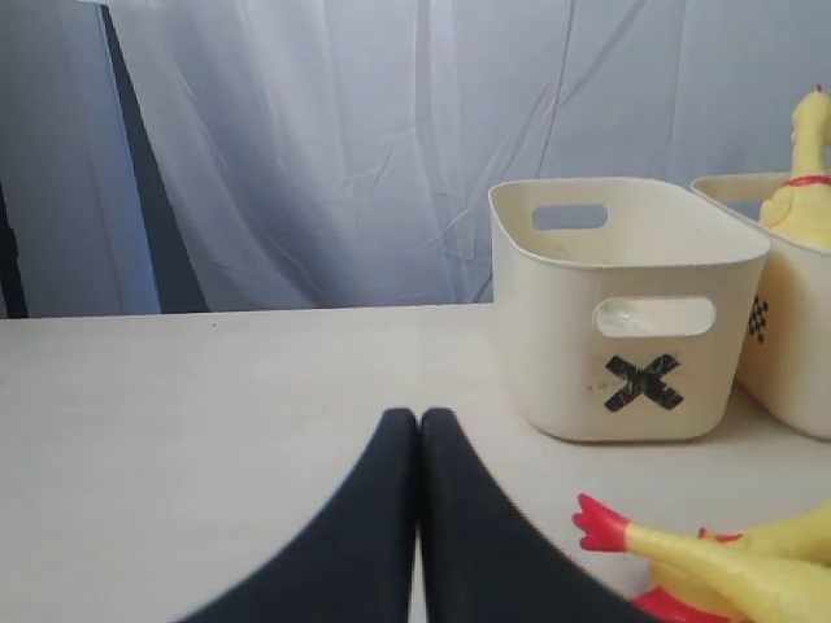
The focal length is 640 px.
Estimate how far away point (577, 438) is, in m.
0.475
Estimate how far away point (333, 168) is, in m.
0.824
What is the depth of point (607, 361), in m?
0.443
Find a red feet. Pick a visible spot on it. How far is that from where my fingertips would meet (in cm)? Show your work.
Where the fingertips would meet: pixel (422, 452), depth ≈ 12.0 cm
Red feet: pixel (604, 526), depth ≈ 32.3 cm
Forward = object depth − fingertip depth = 32.3 − 12.0 = 20.3 cm
Right of the fingertips ≈ 9.4 cm
Down from the fingertips ≈ 9.0 cm
Total distance = √(forward² + right² + down²) = √(20.3² + 9.4² + 9.0²) = 24.1 cm
